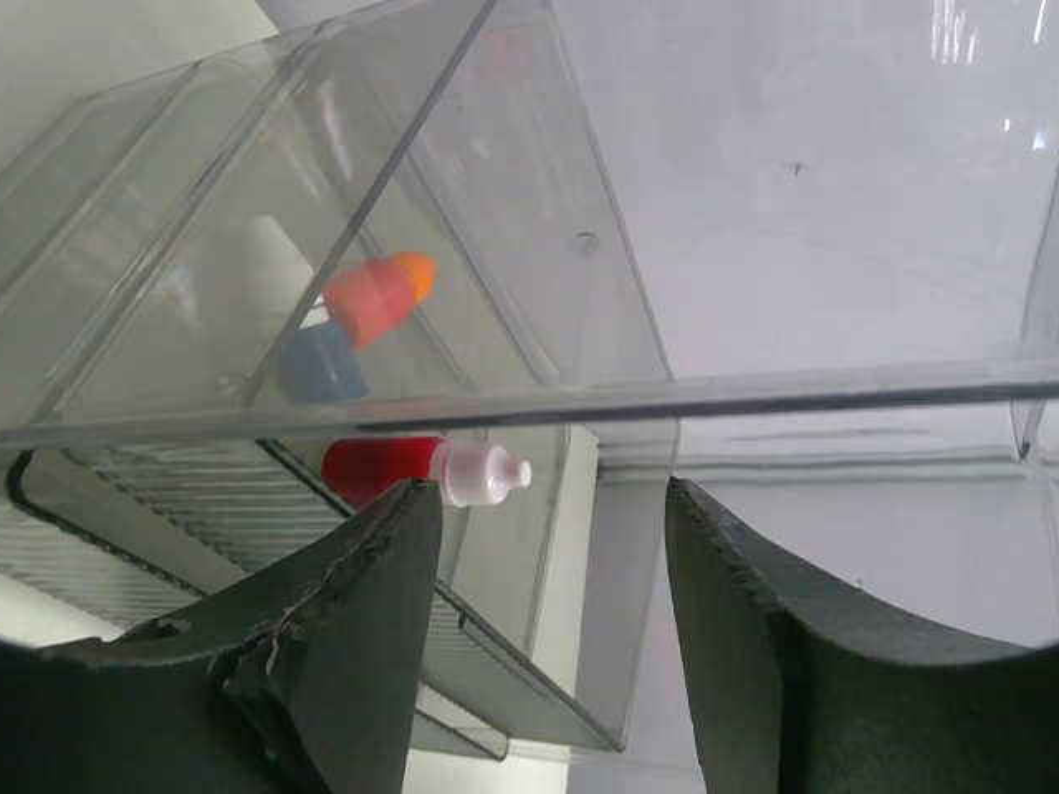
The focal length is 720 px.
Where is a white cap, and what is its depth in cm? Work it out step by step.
Pixel: (475, 472)
Edge pixels: (431, 471), (528, 481)
Size in pixels = sqrt((528 - 431)^2 + (481 - 471)^2) = 98 px
True size: about 2.5 cm
Depth = focal length * true size / size in pixels = 720 * 2.5 / 98 = 18.4 cm
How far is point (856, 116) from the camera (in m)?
0.374
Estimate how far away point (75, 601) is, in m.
0.228
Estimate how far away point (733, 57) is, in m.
0.358
